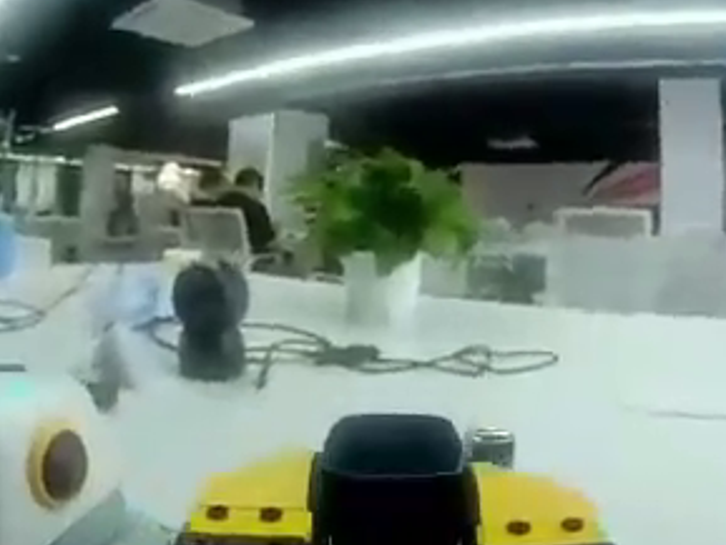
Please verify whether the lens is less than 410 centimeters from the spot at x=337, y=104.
nope
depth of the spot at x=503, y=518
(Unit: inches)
3.3
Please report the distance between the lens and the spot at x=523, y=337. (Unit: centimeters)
86.7
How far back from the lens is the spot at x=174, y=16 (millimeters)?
3517
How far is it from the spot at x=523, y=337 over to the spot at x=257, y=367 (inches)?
17.9
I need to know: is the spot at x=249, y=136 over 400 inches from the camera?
nope
